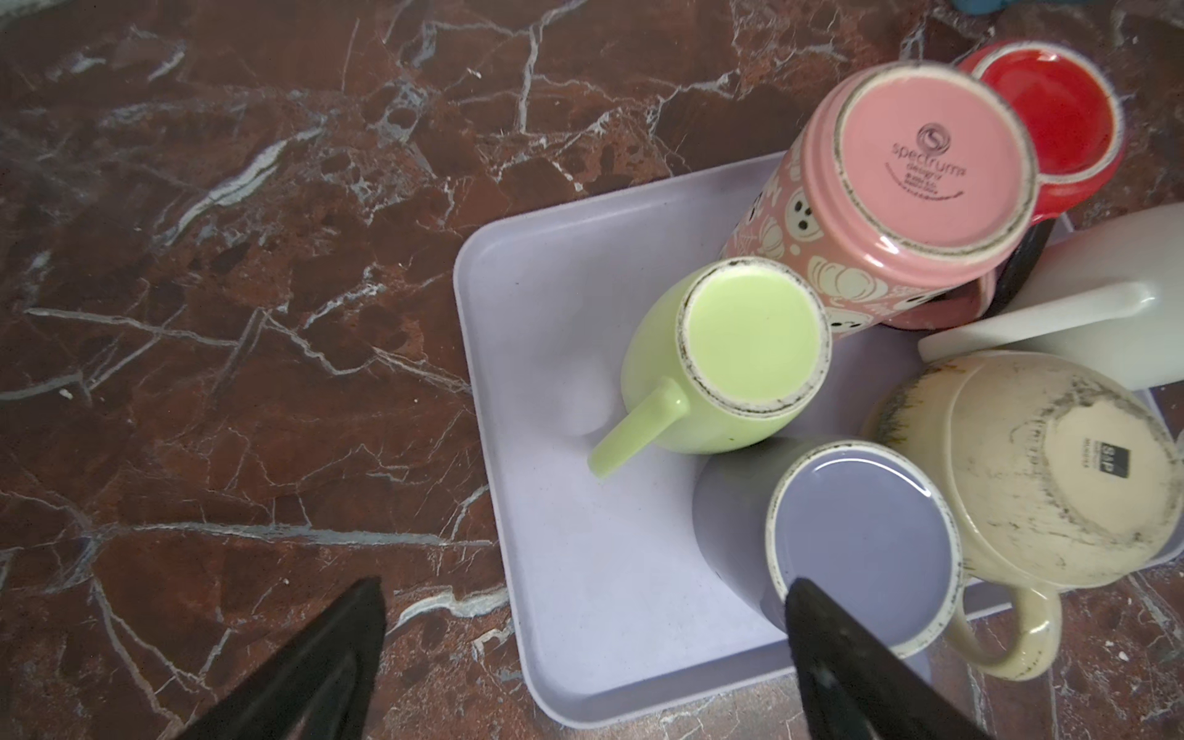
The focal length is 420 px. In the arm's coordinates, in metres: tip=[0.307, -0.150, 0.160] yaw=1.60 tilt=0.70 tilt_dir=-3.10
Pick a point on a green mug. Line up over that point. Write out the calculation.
Green mug: at (725, 365)
Going straight down, the gripper lands at: (588, 526)
Error right in the picture ≈ 0.051 m
Error up in the picture ≈ 0.063 m
Picture right, in the arm's axes = (cos(yaw), sin(yaw)) = (cos(1.60), sin(1.60)) = (-0.029, 1.000)
Picture up, in the arm's axes = (-sin(yaw), cos(yaw)) = (-1.000, -0.029)
Move = error right × picture right + error up × picture up = 0.051 × (-0.029, 1.000) + 0.063 × (-1.000, -0.029) = (-0.064, 0.049) m
Goal = tip + move = (0.307, -0.150) + (-0.064, 0.049) = (0.243, -0.101) m
Length of the move = √((-0.064)² + 0.049²) = 0.081 m
Lined up before the move (within 0.02 m)? 0.081 ≥ 0.02, so no
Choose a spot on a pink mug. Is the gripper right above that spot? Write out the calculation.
Pink mug: at (894, 204)
Going straight down, the gripper lands at: (588, 526)
Error right in the picture ≈ 0.111 m
Error up in the picture ≈ 0.115 m
Picture right, in the arm's axes = (cos(yaw), sin(yaw)) = (cos(1.60), sin(1.60)) = (-0.029, 1.000)
Picture up, in the arm's axes = (-sin(yaw), cos(yaw)) = (-1.000, -0.029)
Move = error right × picture right + error up × picture up = 0.111 × (-0.029, 1.000) + 0.115 × (-1.000, -0.029) = (-0.118, 0.108) m
Goal = tip + move = (0.307, -0.150) + (-0.118, 0.108) = (0.189, -0.042) m
Length of the move = √((-0.118)² + 0.108²) = 0.160 m
Lined up (within 0.02 m)? 0.160 ≥ 0.02, so no
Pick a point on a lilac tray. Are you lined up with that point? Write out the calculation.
Lilac tray: at (639, 636)
Going straight down, the gripper lands at: (588, 526)
Error right in the picture ≈ 0.027 m
Error up in the picture ≈ -0.054 m
Picture right, in the arm's axes = (cos(yaw), sin(yaw)) = (cos(1.60), sin(1.60)) = (-0.029, 1.000)
Picture up, in the arm's axes = (-sin(yaw), cos(yaw)) = (-1.000, -0.029)
Move = error right × picture right + error up × picture up = 0.027 × (-0.029, 1.000) + (-0.054) × (-1.000, -0.029) = (0.053, 0.029) m
Goal = tip + move = (0.307, -0.150) + (0.053, 0.029) = (0.360, -0.121) m
Length of the move = √(0.053² + 0.029²) = 0.060 m
Lined up (within 0.02 m)? 0.060 ≥ 0.02, so no
